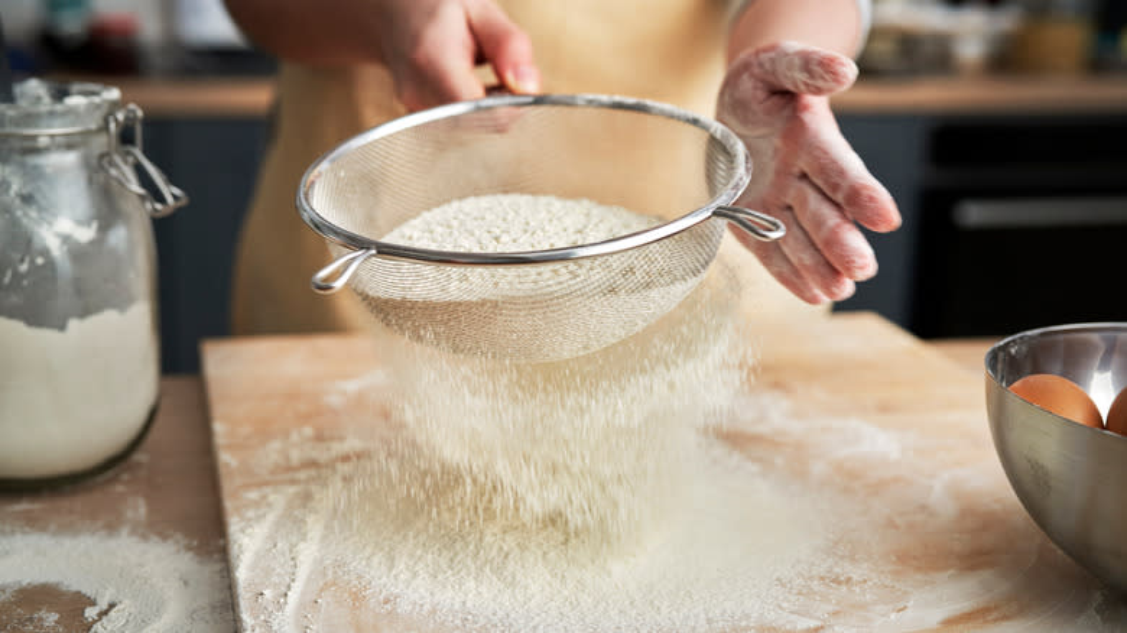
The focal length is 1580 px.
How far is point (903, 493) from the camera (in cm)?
81.9
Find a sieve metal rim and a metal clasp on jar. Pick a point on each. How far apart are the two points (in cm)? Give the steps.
Sieve metal rim: at (535, 255), depth ≈ 70.9 cm
Metal clasp on jar: at (135, 159), depth ≈ 81.9 cm
Gap in the image plane ≈ 21.7 cm
Depth gap = 81.9 − 70.9 = 11.0 cm
Straight-line distance = √(gap in the image plane² + depth gap²) = √(21.7² + 11.0²) = 24.3 cm
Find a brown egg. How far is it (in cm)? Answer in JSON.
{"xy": [1059, 398], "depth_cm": 73.4}
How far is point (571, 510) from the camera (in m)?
0.79
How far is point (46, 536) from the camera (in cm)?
78.0
